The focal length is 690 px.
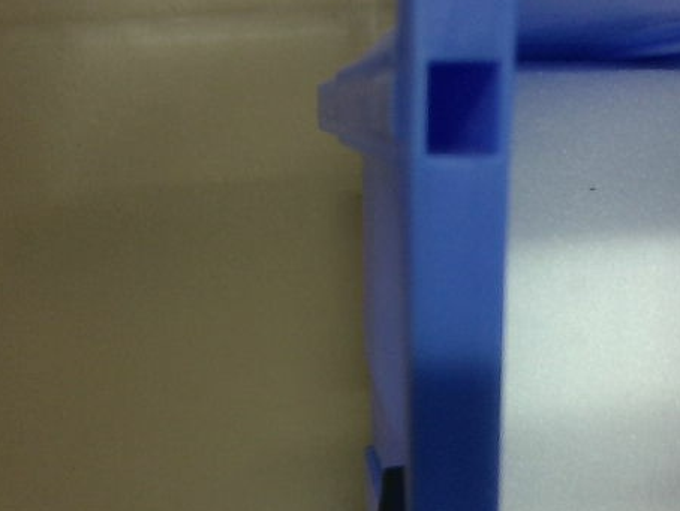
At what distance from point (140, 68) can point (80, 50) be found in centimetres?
2.4

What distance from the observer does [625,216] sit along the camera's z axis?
0.257m

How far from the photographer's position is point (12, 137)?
288mm

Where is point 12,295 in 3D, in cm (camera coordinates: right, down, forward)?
(-13.8, 1.7, 30.0)

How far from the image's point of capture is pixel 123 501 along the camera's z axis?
1.033 feet

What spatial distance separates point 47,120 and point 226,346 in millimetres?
118

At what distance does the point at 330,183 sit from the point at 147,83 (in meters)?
0.083

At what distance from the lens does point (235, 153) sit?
287 millimetres

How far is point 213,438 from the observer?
12.20 inches

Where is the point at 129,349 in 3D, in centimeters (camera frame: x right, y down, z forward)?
(-9.0, 4.1, 30.3)

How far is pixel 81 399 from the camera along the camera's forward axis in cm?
30.7

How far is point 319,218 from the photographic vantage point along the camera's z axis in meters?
0.293

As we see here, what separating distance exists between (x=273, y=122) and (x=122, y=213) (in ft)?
0.241

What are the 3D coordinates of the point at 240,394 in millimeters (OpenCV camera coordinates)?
(-44, 61, 307)

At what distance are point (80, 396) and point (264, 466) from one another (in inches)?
3.38

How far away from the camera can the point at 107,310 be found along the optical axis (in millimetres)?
300

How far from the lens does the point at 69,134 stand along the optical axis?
287 millimetres

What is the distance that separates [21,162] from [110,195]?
3.7cm
